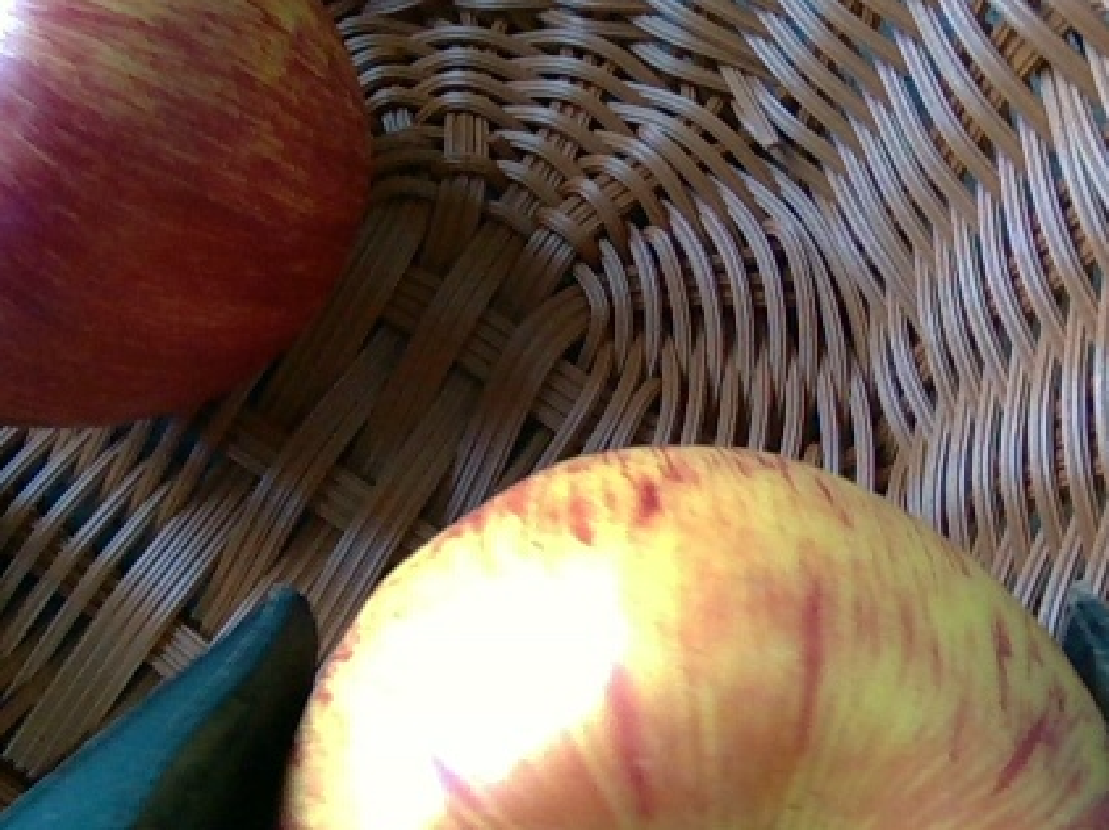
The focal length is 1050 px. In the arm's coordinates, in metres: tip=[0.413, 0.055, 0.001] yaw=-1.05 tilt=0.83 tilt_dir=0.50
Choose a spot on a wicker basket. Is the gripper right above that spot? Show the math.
Wicker basket: at (844, 116)
Spot straight below the gripper: (676, 626)
Offset right in the image ≈ 0.031 m
Offset up in the image ≈ 0.080 m
Image right, in the arm's axes = (cos(yaw), sin(yaw)) = (cos(-1.05), sin(-1.05)) = (0.498, -0.867)
Image up, in the arm's axes = (-sin(yaw), cos(yaw)) = (0.867, 0.498)
Move = offset right × image right + offset up × image up = 0.031 × (0.498, -0.867) + 0.080 × (0.867, 0.498) = (0.085, 0.013) m
Goal = tip + move = (0.413, 0.055) + (0.085, 0.013) = (0.498, 0.068) m
Length of the move = √(0.085² + 0.013²) = 0.086 m
Lined up (within 0.02 m)? 0.086 ≥ 0.02, so no
